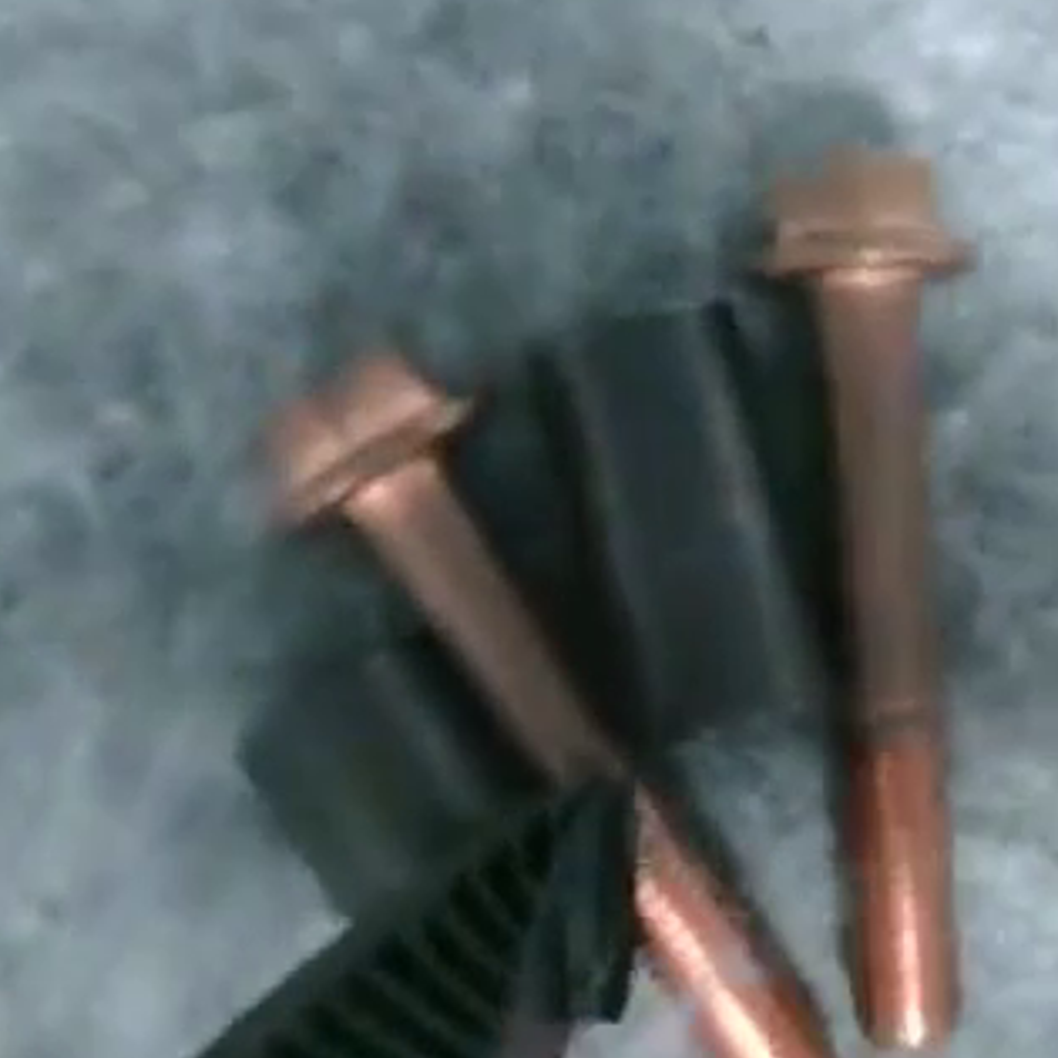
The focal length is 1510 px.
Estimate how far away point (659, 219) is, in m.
0.135
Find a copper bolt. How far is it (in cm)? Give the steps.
Location: (861, 230)
Opposite edges: (858, 998), (865, 152)
Size in pixels = √((865 − 858)² + (998 − 152)²) = 846 px
Real size ≈ 7.1 cm
Depth = focal length × real size / size in pixels = 1510 × 7.1 / 846 = 12.7 cm
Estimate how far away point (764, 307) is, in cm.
13.5
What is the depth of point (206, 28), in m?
0.133
